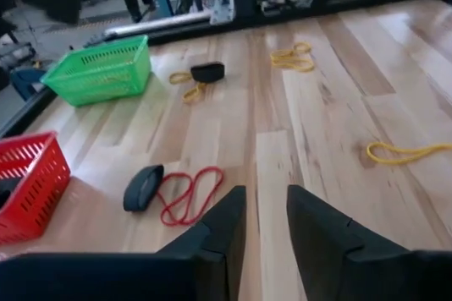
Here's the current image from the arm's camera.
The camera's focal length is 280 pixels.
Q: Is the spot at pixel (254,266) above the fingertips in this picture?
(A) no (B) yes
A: (A)
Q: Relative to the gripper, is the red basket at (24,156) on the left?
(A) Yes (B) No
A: (A)
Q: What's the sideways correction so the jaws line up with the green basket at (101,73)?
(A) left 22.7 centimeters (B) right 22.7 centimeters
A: (A)
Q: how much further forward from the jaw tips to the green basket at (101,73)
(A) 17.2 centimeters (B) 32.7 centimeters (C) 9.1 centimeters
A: (B)
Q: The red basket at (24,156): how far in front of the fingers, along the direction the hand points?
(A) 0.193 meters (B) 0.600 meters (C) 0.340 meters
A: (A)
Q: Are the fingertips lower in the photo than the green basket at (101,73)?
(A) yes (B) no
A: (A)
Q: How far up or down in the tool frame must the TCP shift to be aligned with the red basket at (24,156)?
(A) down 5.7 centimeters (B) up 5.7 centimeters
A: (A)
